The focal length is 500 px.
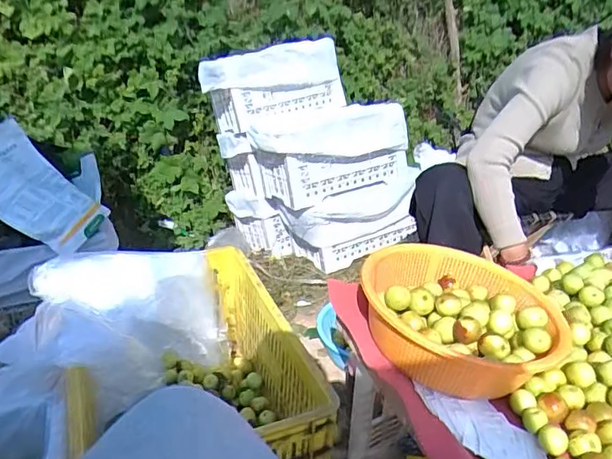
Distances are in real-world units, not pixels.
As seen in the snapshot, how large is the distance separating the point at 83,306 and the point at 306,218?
0.765 meters

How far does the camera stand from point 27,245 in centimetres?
131.0

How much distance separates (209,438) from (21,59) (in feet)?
5.107

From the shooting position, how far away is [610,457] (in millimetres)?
525

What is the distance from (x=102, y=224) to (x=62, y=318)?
63.0 cm

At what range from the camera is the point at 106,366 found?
0.834 meters

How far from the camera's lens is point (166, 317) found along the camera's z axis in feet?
3.299

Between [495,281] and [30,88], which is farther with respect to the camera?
[30,88]

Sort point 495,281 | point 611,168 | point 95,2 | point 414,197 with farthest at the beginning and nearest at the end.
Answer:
point 95,2
point 611,168
point 414,197
point 495,281

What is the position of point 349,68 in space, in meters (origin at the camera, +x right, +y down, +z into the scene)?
(0.186, -0.694, 2.143)

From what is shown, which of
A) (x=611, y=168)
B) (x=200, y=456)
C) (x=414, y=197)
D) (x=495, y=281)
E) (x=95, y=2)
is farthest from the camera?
(x=95, y=2)

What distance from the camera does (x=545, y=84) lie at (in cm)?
106.9

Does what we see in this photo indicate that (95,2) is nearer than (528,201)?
No

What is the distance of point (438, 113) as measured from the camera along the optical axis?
8.533 feet

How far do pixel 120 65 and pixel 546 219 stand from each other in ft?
4.623

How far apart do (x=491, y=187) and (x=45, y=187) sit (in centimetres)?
114.3

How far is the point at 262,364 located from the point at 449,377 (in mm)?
528

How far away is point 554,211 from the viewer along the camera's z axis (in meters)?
1.378

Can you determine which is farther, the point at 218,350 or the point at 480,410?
the point at 218,350

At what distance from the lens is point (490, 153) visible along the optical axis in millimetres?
1076

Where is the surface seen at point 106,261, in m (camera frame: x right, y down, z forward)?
(-0.391, 0.064, 0.978)

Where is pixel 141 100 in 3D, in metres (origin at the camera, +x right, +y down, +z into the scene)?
(-0.594, -0.466, 1.796)

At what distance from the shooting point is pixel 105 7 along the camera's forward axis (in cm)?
155.2
